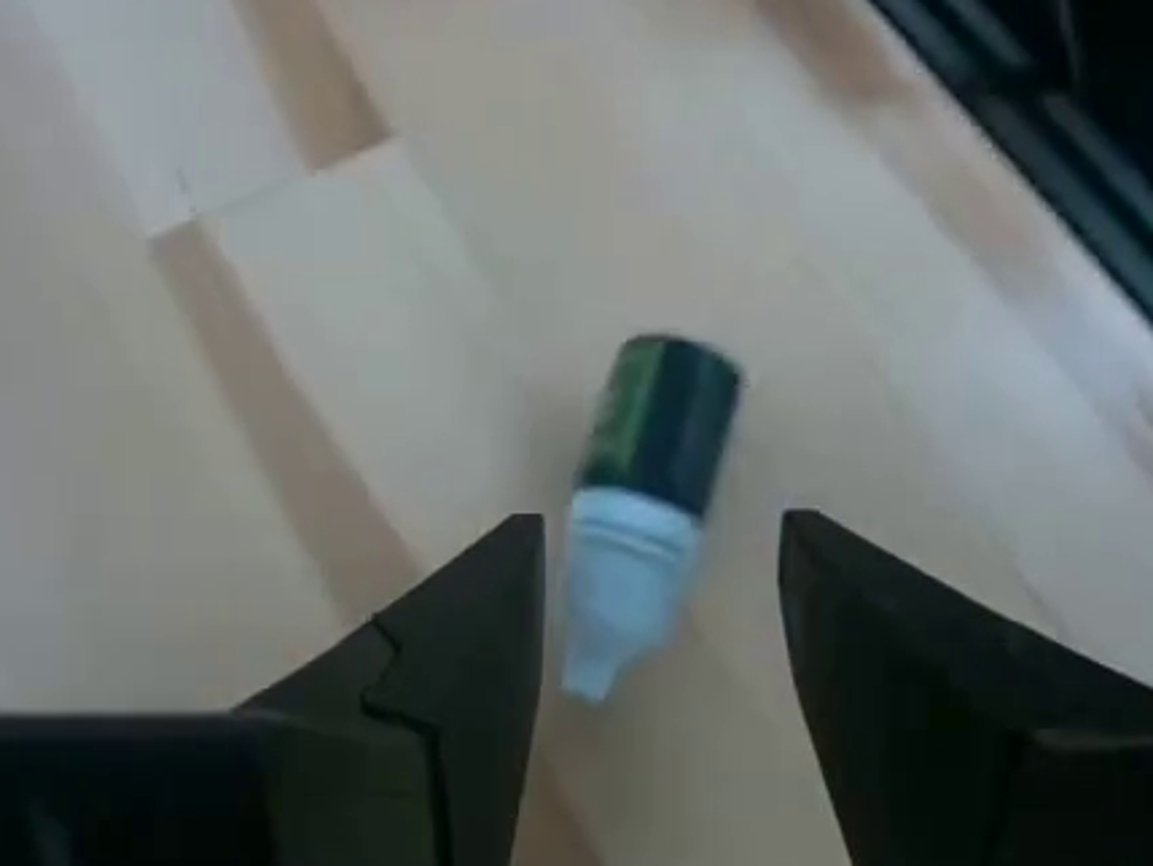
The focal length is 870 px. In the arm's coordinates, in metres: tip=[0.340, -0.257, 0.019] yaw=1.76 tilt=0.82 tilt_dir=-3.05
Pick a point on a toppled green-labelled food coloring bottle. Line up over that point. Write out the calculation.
Toppled green-labelled food coloring bottle: at (641, 504)
Spot straight below the gripper: (663, 564)
Error right in the image ≈ -0.003 m
Error up in the image ≈ 0.007 m
Image right, in the arm's axes = (cos(yaw), sin(yaw)) = (cos(1.76), sin(1.76)) = (-0.188, 0.982)
Image up, in the arm's axes = (-sin(yaw), cos(yaw)) = (-0.982, -0.188)
Move = error right · image right + error up · image up = -0.003 · (-0.188, 0.982) + 0.007 · (-0.982, -0.188) = (-0.006, -0.004) m
Goal = tip + move = (0.340, -0.257) + (-0.006, -0.004) = (0.334, -0.261) m
Distance to move = √((-0.006)² + (-0.004)²) = 0.007 m
Already lined up (within 0.02 m)? 0.007 < 0.02, so yes
